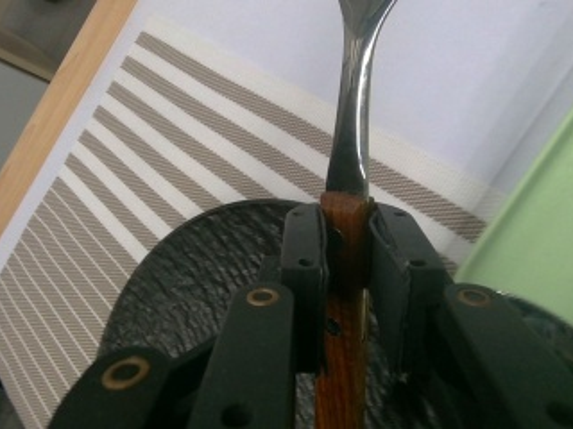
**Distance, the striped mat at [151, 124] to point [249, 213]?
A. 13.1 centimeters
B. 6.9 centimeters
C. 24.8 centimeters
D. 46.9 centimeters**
A

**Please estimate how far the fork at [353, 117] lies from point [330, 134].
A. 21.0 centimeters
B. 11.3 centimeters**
B

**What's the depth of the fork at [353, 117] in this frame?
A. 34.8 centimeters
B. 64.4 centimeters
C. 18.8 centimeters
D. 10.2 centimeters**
D

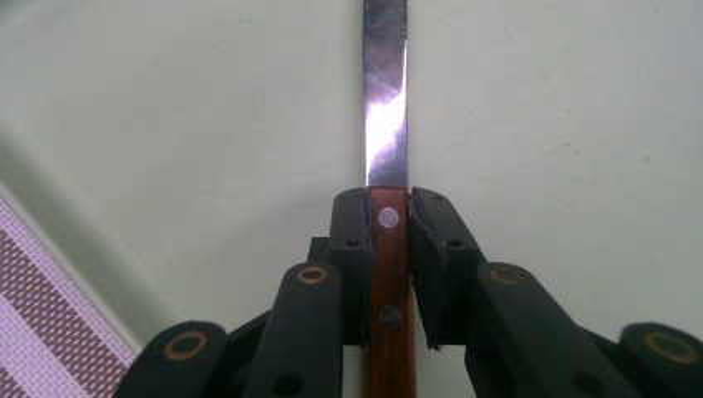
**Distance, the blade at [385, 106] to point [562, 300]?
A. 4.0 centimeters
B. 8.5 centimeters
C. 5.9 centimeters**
B

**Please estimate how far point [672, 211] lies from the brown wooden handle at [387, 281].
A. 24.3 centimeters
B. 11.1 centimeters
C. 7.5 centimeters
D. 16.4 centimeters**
B

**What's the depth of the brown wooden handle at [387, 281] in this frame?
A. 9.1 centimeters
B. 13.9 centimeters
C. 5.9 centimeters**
A

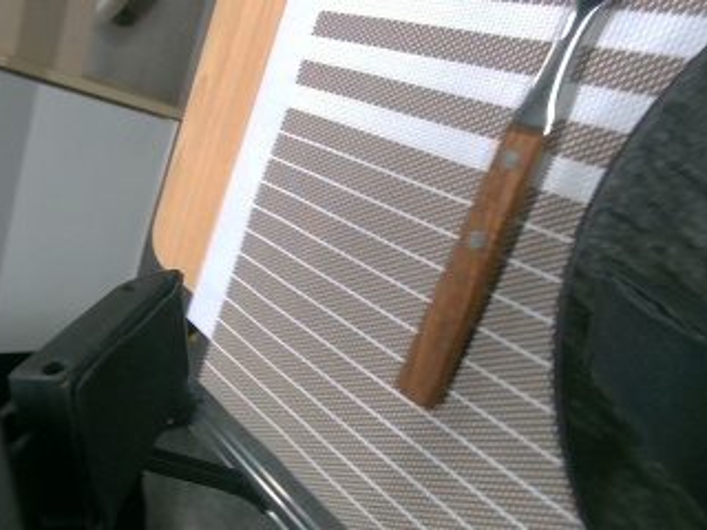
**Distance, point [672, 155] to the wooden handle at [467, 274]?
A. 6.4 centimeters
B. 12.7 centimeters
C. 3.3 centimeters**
A

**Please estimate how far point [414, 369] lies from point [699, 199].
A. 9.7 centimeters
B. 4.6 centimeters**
A

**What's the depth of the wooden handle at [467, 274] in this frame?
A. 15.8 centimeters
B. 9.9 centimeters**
A

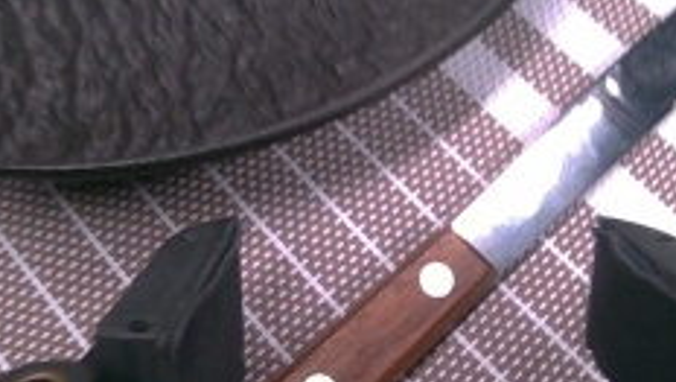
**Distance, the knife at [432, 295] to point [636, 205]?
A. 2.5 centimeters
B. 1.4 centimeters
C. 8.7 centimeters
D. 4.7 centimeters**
D

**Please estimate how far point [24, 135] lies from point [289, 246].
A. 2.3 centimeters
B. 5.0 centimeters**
B

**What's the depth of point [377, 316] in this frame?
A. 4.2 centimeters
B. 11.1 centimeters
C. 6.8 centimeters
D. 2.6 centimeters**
B

